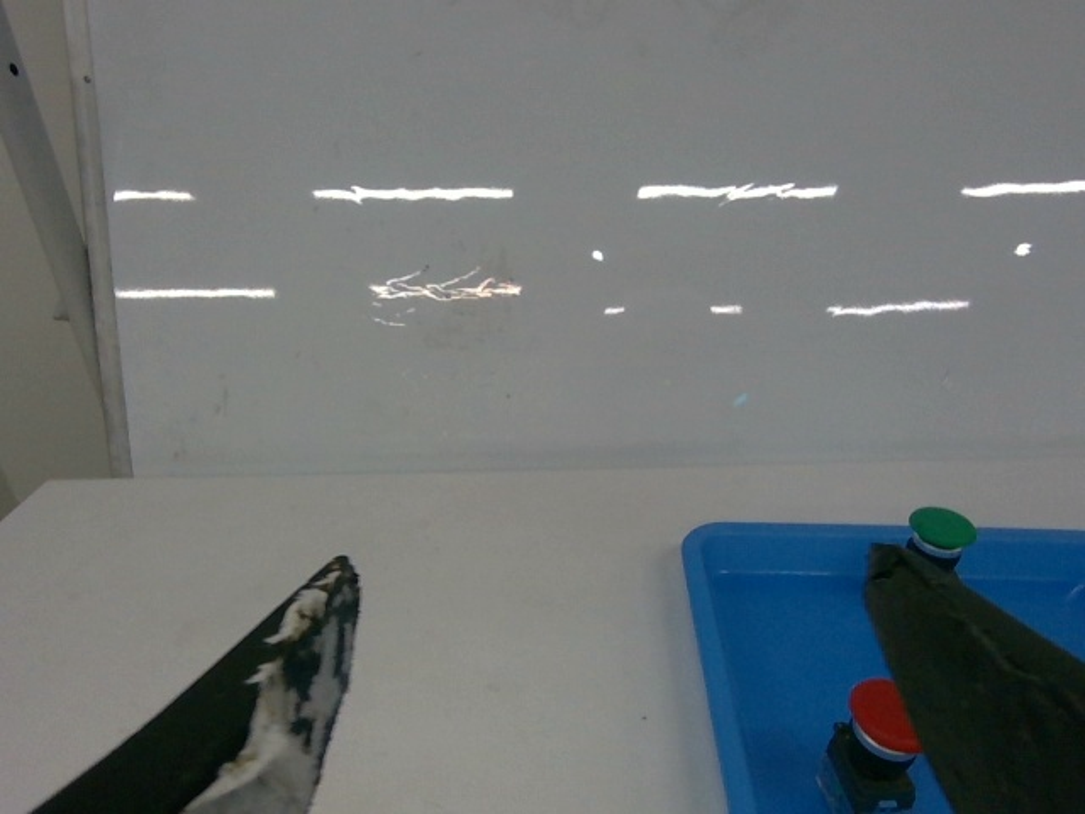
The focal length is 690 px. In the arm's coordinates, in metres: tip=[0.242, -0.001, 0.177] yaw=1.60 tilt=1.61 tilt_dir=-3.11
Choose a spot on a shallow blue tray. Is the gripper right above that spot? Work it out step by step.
Shallow blue tray: at (746, 643)
Where the gripper would land: below the picture
Gap right in the picture: about 0.111 m
Gap up in the picture: about 0.244 m
Picture right, in the arm's axes = (cos(yaw), sin(yaw)) = (cos(1.60), sin(1.60)) = (-0.029, 1.000)
Picture up, in the arm's axes = (-sin(yaw), cos(yaw)) = (-1.000, -0.029)
Move = gap right * picture right + gap up * picture up = 0.111 * (-0.029, 1.000) + 0.244 * (-1.000, -0.029) = (-0.247, 0.104) m
Goal = tip + move = (0.242, -0.001) + (-0.247, 0.104) = (-0.005, 0.103) m
Distance to move = sqrt((-0.247)^2 + 0.104^2) = 0.268 m
Lined up (within 0.02 m)? 0.268 >= 0.02, so no
